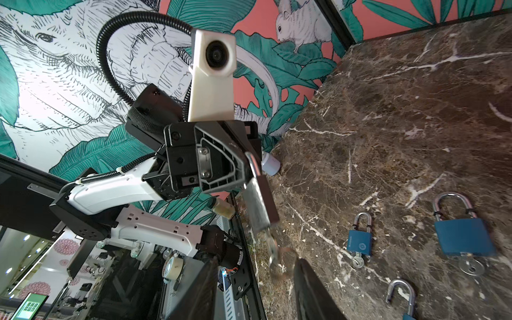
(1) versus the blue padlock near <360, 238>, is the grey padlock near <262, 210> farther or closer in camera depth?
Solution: closer
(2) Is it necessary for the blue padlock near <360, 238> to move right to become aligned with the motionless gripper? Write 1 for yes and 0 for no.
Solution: 0
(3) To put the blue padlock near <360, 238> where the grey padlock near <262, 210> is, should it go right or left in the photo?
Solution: left
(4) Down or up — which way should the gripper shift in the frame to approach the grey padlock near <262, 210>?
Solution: up
